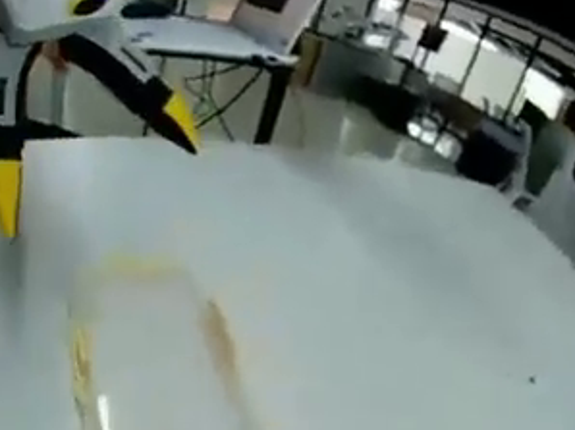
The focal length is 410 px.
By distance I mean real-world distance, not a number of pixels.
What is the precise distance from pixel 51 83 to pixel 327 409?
2240 mm

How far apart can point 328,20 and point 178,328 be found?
225.30 inches

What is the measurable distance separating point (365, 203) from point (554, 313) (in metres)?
0.38

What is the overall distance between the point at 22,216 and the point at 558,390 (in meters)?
0.64

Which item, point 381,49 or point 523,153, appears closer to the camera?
point 523,153

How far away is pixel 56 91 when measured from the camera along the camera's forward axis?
1.92 metres

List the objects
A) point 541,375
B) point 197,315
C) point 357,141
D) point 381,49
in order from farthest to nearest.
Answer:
point 381,49
point 357,141
point 541,375
point 197,315

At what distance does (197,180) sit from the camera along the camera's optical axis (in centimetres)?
50.2

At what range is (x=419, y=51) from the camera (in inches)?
204.85

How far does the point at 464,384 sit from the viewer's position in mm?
345

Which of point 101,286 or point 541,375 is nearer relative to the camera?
point 101,286

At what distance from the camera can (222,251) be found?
389mm

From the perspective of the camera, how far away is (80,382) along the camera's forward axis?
0.22 metres

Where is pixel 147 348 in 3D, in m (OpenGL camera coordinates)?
(-0.098, -0.093, -0.265)

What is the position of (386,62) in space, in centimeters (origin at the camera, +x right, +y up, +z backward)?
(135.2, 204.9, -507.7)

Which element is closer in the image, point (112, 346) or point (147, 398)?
point (147, 398)

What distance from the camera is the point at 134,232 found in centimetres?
37.1

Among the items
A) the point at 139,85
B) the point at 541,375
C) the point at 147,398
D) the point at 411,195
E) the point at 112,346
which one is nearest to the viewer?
the point at 147,398

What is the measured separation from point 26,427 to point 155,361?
101mm

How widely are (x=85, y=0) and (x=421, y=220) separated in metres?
0.56

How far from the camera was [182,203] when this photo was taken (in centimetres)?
44.2

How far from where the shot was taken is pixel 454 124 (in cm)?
471.8

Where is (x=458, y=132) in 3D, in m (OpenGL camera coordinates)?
(2.109, 1.091, -4.694)
